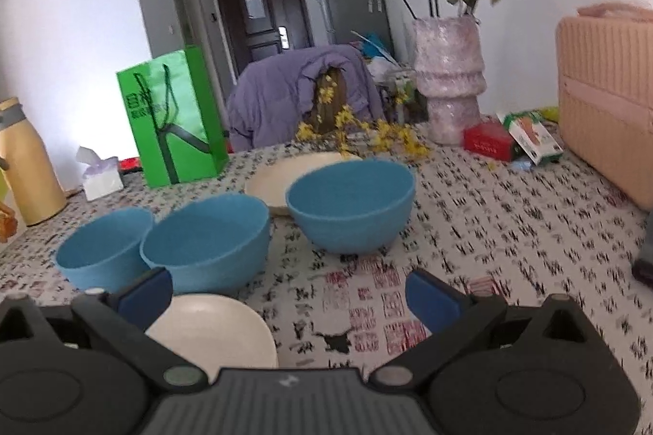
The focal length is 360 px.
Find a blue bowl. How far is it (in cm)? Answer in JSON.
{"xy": [365, 194], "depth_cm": 47.0}
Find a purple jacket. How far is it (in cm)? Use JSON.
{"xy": [273, 93], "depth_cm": 135.8}
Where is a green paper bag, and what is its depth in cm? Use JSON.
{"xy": [166, 93], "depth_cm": 70.2}
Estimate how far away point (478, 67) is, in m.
0.574
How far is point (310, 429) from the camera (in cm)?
4.3
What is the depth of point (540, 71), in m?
0.771
